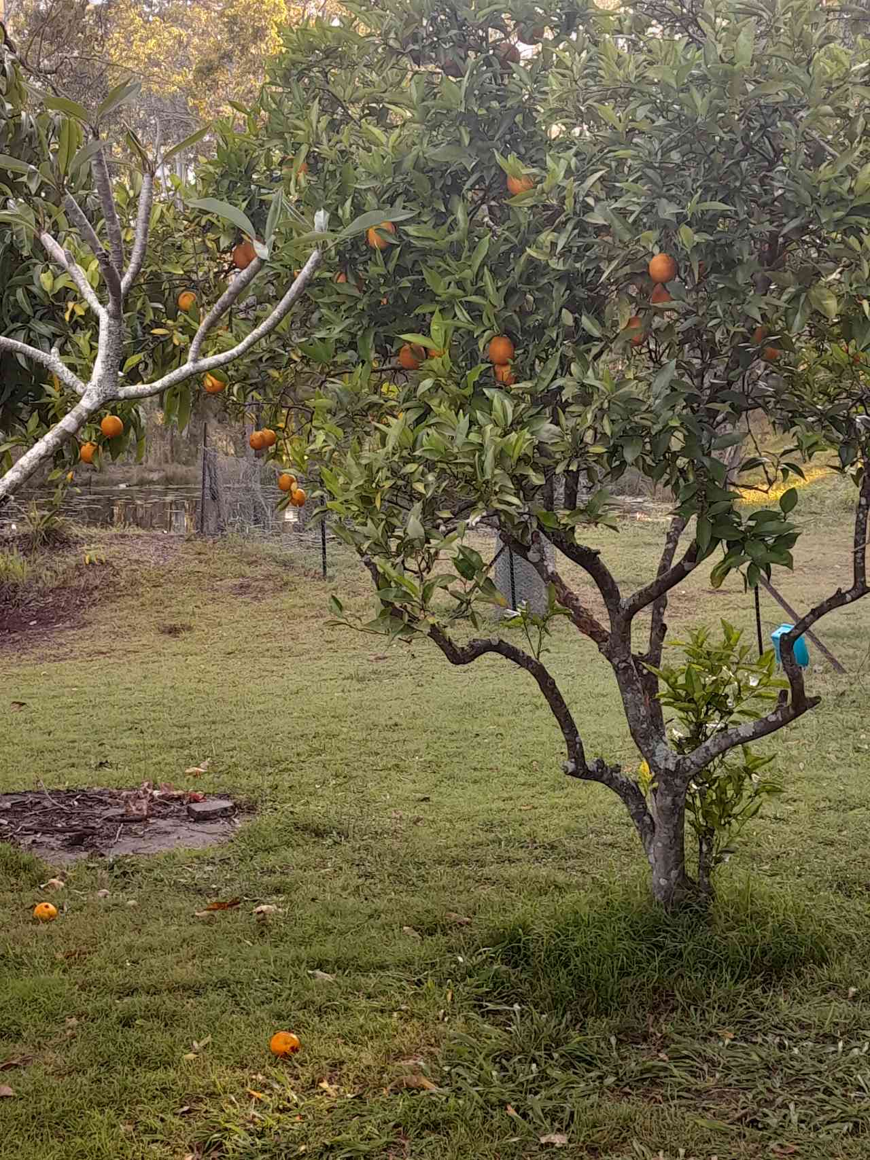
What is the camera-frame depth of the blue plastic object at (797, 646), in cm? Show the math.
Edge pixels: (779, 625), (779, 665)
Physical size across the view ≈ 24.2 cm
Size in the image = 665 - 625 = 40 px
Focal length ≈ 1100 px
Depth = focal length * physical size / size in the image = 1100 * 24.2 / 40 = 665.5 cm
